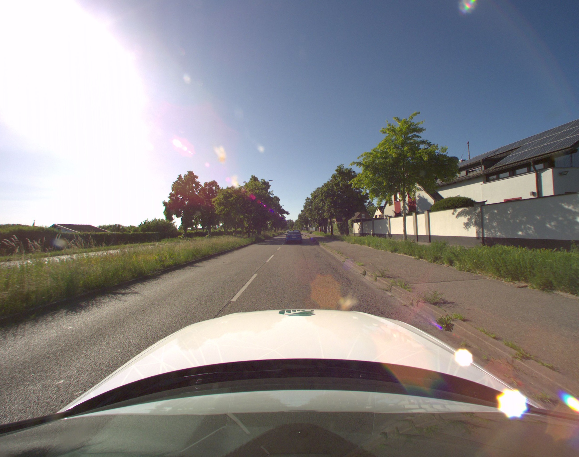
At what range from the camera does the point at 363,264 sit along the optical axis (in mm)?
8435

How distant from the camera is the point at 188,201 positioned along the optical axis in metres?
42.3

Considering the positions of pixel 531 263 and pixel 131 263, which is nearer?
pixel 531 263

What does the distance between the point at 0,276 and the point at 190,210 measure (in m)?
40.8

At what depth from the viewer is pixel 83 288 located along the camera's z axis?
5514mm

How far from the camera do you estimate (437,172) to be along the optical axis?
1019 centimetres

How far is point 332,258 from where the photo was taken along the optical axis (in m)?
11.8

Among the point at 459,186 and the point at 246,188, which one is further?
the point at 246,188

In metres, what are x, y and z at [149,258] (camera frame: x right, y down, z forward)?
(-6.35, 1.36, 9.52)

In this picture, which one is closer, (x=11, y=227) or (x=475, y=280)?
(x=475, y=280)

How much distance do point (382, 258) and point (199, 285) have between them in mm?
7350

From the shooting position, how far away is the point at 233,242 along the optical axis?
1955cm

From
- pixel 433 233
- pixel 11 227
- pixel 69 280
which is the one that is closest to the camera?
pixel 69 280

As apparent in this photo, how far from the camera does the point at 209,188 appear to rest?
54.8m

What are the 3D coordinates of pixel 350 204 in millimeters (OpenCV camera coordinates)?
(6591, -2528, 24909)

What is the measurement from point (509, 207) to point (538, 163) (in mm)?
8017

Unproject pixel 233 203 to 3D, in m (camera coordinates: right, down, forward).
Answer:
(-8.21, -3.19, 29.41)

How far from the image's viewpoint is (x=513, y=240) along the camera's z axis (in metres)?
8.81

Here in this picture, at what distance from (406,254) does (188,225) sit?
145ft

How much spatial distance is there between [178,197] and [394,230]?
44.2 m

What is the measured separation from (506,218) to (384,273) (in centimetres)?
705

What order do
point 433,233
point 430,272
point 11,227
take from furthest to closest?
point 11,227 > point 433,233 > point 430,272

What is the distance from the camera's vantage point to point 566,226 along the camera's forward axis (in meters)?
7.07
